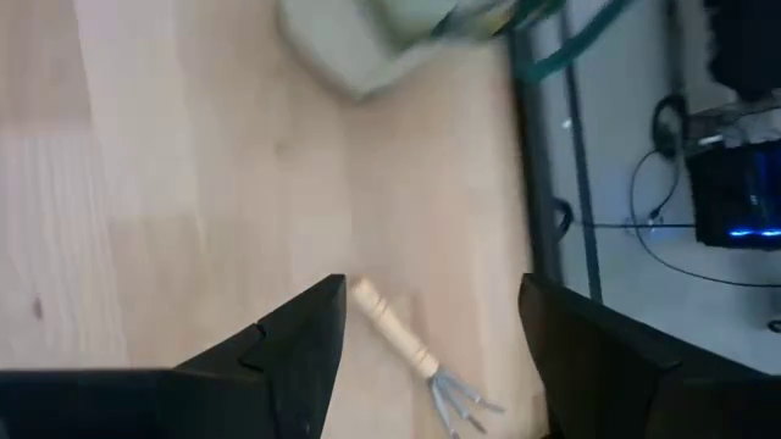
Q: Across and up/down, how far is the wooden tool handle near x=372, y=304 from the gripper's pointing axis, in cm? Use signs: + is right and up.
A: -3, -10
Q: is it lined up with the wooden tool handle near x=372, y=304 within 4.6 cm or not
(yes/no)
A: No
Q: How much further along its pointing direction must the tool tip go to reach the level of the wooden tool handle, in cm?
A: 15
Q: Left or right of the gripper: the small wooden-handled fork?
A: right
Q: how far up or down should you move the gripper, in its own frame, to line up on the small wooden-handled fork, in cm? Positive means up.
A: -17
